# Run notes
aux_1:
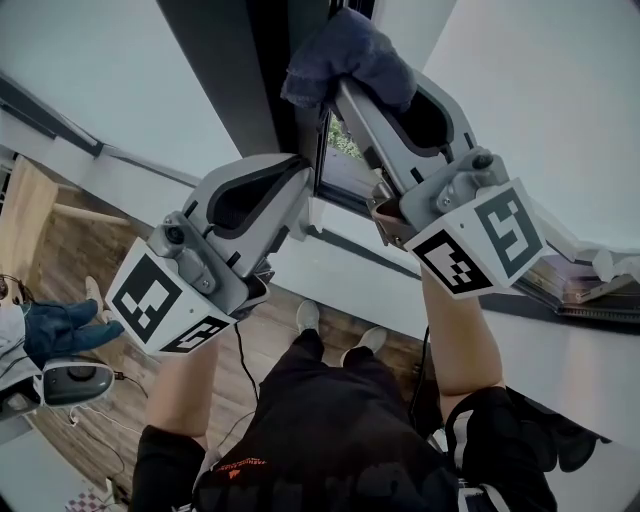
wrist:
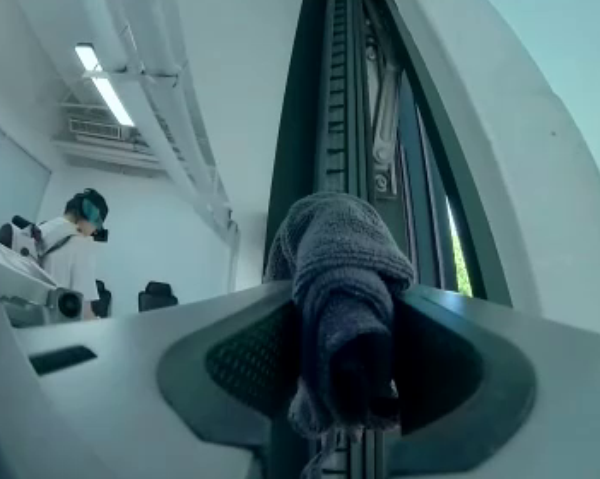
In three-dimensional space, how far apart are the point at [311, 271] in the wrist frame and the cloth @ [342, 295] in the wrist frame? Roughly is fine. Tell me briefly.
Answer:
approx 14mm
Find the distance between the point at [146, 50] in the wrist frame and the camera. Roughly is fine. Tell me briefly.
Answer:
Approximately 740mm.
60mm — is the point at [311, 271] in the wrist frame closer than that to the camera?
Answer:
no
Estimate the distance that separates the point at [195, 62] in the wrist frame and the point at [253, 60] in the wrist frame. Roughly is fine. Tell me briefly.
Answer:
Straight line: 152mm.
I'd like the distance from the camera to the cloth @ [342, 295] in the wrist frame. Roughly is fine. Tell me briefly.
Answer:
About 91mm from the camera.
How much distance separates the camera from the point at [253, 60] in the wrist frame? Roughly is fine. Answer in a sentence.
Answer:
The point at [253, 60] in the wrist frame sits about 507mm away.
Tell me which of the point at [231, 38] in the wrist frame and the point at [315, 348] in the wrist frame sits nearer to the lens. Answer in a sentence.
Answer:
The point at [315, 348] in the wrist frame is closer to the camera.
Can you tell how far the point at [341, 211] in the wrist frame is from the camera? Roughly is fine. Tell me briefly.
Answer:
I'd estimate 105mm.
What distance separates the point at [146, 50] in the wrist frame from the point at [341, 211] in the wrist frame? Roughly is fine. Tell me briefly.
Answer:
I'd say 1088mm.
